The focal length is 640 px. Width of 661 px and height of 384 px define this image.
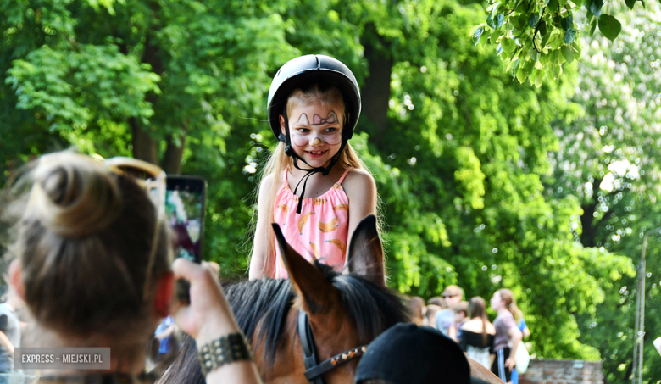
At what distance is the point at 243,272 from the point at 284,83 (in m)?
0.74

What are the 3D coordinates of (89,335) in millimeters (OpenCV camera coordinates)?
(-390, 231, 1031)

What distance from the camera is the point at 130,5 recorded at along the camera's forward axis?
955 cm

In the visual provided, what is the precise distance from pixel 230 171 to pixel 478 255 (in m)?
5.82

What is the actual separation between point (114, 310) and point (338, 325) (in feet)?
2.12

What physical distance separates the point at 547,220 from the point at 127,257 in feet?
44.3

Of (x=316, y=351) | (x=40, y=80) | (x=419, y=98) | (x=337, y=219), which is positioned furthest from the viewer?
(x=419, y=98)

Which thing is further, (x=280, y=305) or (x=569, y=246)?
(x=569, y=246)

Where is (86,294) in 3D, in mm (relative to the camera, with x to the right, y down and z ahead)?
(-386, 162, 1008)

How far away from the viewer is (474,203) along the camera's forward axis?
42.9 feet

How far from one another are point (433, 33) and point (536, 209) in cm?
429

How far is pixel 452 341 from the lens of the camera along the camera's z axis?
136 cm

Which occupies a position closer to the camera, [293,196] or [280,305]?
[280,305]

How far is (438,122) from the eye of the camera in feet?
45.6

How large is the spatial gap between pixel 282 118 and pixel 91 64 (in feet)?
22.9

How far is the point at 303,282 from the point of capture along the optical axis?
4.96ft

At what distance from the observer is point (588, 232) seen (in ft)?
79.5

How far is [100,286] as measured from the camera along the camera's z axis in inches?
39.9

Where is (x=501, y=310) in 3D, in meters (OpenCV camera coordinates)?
(2.33, 1.62, 8.72)

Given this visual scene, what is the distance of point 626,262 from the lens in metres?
15.1

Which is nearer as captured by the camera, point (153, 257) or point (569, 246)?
point (153, 257)

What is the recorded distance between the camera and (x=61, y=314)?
3.33 ft

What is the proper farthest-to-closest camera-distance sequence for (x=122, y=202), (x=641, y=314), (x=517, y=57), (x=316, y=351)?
1. (x=641, y=314)
2. (x=517, y=57)
3. (x=316, y=351)
4. (x=122, y=202)
